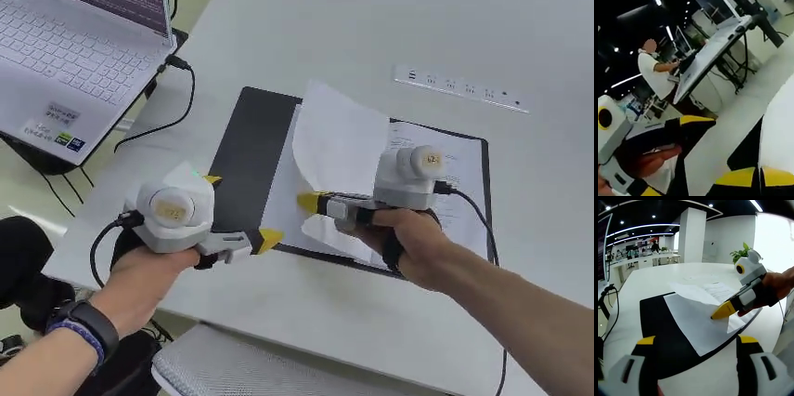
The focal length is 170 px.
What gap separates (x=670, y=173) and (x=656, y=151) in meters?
0.578

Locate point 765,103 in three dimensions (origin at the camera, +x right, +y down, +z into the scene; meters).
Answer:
(0.129, 0.010, 0.298)

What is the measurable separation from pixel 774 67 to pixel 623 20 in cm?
145.6

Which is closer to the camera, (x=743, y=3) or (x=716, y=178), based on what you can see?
(x=716, y=178)

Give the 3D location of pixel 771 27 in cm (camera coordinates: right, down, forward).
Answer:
(22.7, -22.7, 46.4)

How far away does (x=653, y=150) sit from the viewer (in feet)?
0.777

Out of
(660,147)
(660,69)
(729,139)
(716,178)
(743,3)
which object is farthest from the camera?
(660,69)

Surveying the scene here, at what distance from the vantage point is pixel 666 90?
224.6 centimetres

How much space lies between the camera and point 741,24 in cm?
32.0

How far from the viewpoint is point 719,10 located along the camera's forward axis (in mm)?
390

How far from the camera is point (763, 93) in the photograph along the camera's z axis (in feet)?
1.070

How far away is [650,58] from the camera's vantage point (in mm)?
2113

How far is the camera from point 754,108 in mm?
321

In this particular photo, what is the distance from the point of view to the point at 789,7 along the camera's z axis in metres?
2.544

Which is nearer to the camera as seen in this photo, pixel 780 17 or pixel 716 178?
pixel 716 178

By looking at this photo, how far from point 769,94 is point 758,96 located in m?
0.034

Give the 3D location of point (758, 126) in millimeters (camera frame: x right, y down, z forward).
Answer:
(104, 49, 270)

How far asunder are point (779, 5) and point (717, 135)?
132.39 inches

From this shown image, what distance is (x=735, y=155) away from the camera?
0.271m

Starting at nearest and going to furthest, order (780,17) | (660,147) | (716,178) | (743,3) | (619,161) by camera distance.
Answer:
(619,161)
(660,147)
(716,178)
(743,3)
(780,17)

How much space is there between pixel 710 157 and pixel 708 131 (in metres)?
0.101

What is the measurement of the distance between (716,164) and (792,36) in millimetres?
386

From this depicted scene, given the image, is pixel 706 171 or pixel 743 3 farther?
pixel 743 3
